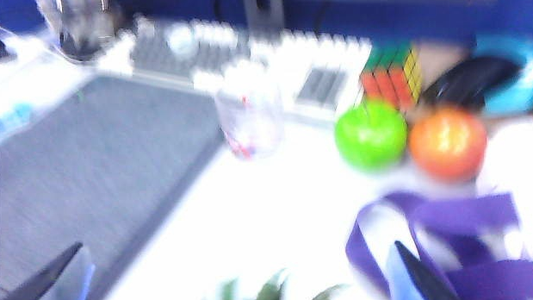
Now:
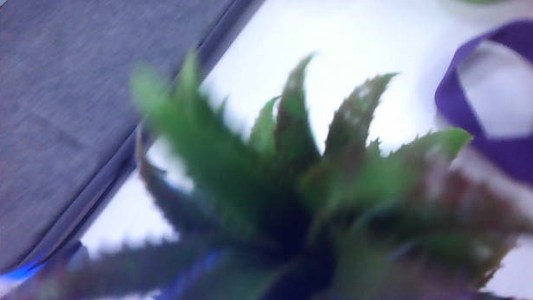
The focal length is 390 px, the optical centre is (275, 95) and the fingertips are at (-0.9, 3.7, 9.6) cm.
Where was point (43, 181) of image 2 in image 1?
out of view
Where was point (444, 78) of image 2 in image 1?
[351, 234]
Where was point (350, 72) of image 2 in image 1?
[280, 224]
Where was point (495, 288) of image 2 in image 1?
out of view
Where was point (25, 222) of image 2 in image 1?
out of view
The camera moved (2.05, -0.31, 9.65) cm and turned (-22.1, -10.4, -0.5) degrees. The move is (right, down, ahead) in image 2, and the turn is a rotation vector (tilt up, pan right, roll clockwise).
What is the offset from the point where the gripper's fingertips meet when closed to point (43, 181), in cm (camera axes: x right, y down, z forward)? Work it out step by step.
Same point in image 1: out of view, so can't triangulate
Depth ≈ 30.2 cm
Right of the camera ≈ -17.8 cm
Down from the camera ≈ 6.6 cm
Offset = (right, down, depth) − fingertips = (-17.8, 6.6, 30.2) − (-0.9, 3.7, 9.6) = (-16.9, 2.9, 20.6) cm
Between the fingers? no
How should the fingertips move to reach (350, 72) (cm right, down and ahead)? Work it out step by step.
Same point in image 1: (280, 224)
Lens distortion: small
Without the rotation = (280, 224) rotated by (22.1, 10.4, 0.5) degrees = (350, 70)
Disparity in y = 70 − 72 = -2 px, too small to triangulate
Depth ≈ 31.8 cm
Right of the camera = (x − centre x) × depth ÷ focal length = (350 − 275) × 31.8 ÷ 390 = 6.1 cm
Down from the camera = (y − centre y) × depth ÷ focal length = (72 − 95) × 31.8 ÷ 390 = -1.9 cm
Offset = (right, down, depth) − fingertips = (6.1, -1.9, 31.8) − (-0.9, 3.7, 9.6) = (7.0, -5.6, 22.2) cm
Between the fingers? no
